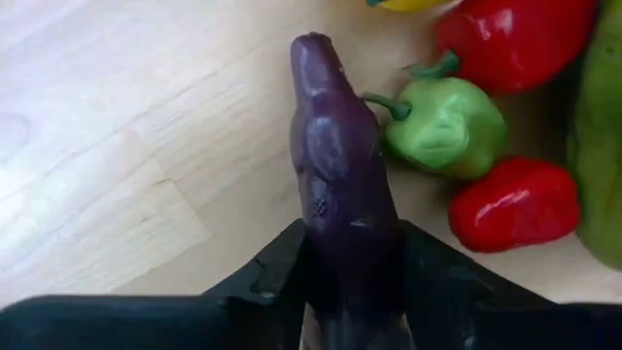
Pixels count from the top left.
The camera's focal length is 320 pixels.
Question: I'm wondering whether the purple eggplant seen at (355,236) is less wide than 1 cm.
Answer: no

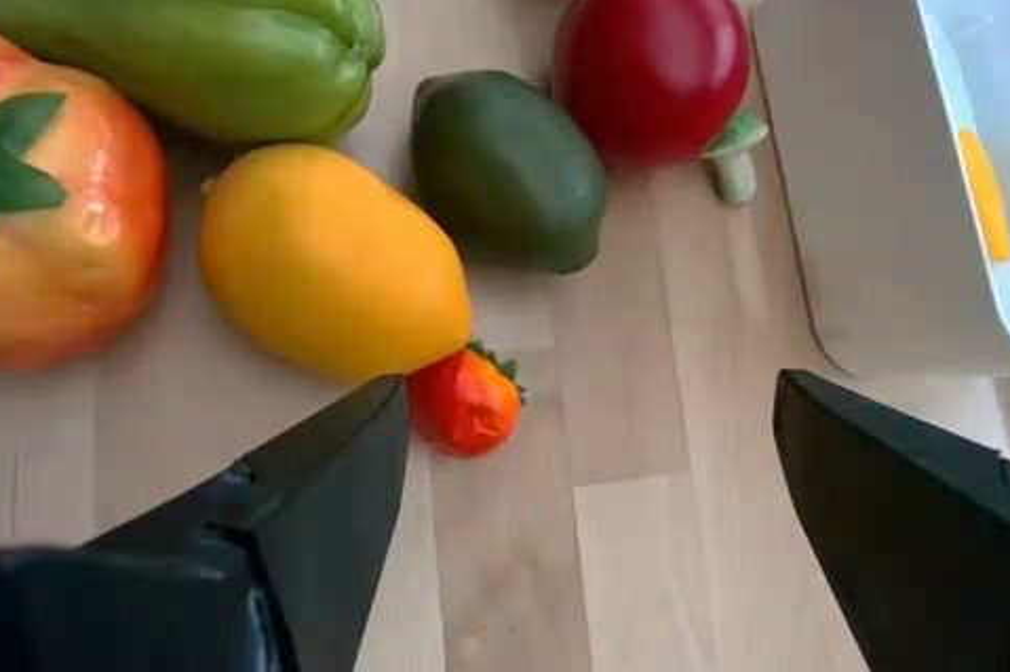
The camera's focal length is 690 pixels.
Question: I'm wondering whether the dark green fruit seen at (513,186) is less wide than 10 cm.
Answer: yes

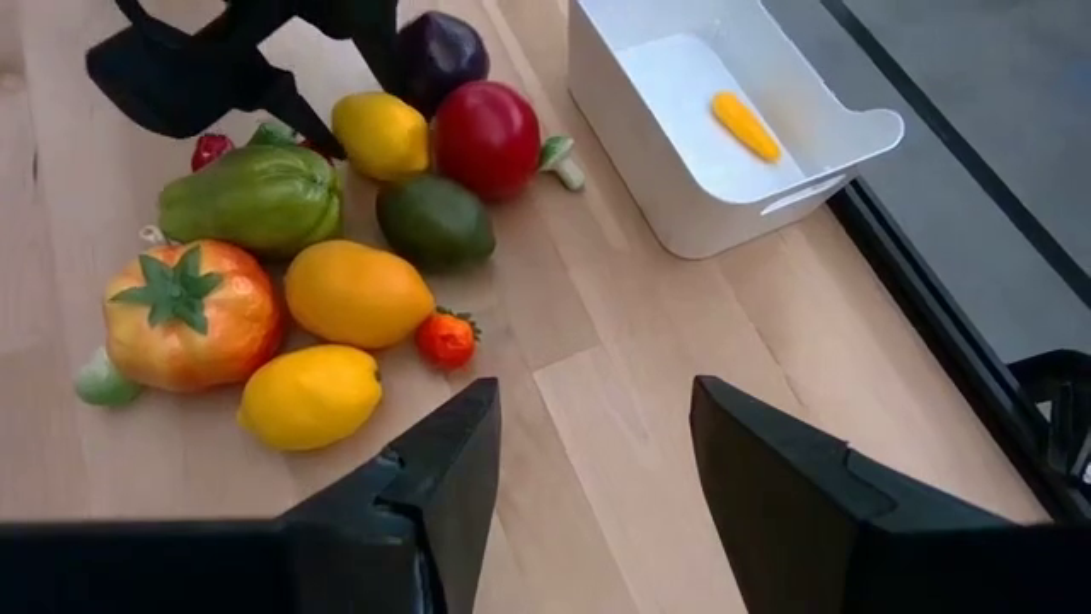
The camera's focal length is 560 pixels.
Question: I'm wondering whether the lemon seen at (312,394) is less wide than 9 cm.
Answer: yes

